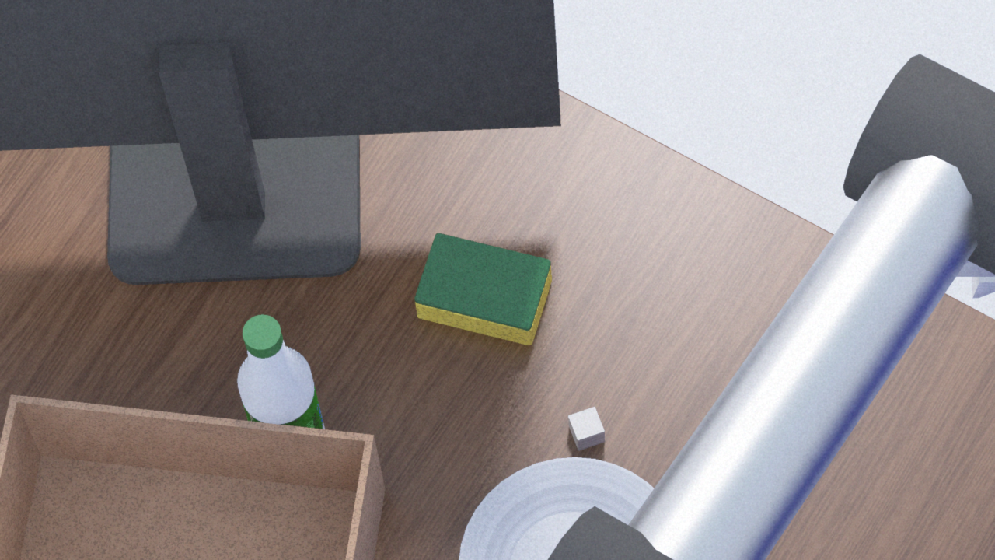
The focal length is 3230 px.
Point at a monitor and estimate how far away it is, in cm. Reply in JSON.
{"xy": [259, 113], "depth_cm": 269.2}
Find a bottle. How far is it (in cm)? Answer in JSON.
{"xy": [276, 379], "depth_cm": 256.8}
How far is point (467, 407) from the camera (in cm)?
273.9
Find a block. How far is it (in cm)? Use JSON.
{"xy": [586, 428], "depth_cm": 270.1}
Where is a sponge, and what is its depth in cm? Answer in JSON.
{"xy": [483, 288], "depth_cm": 274.4}
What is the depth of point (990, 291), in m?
2.330
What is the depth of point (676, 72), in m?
3.599
